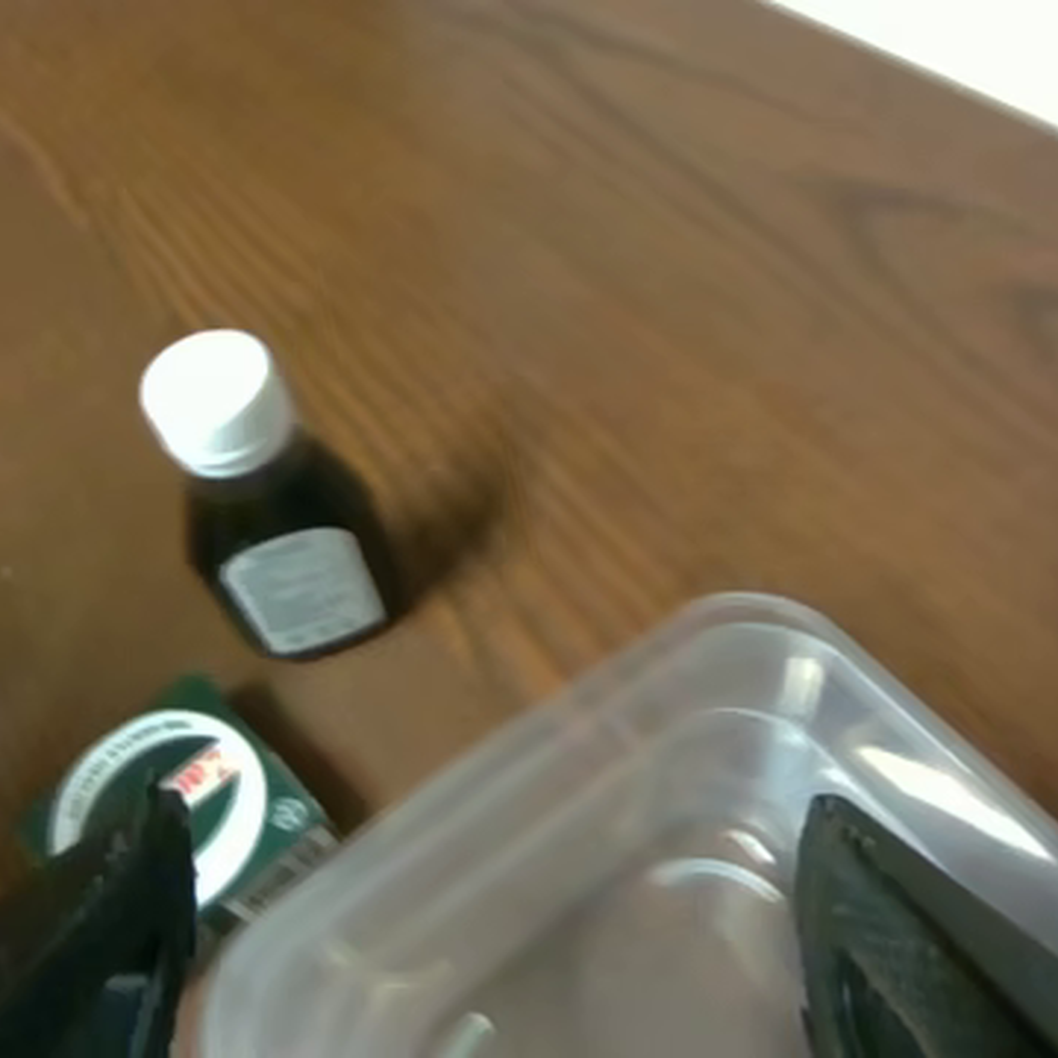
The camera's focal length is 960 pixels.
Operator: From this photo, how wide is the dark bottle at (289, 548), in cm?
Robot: Looks like 4 cm.
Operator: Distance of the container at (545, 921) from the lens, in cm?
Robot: About 25 cm from the camera.
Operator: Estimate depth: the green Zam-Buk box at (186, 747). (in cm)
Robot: That's 26 cm.
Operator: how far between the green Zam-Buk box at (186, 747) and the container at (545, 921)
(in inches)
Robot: Estimated: 4 in.
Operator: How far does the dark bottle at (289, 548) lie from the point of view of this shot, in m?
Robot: I'd say 0.25 m.
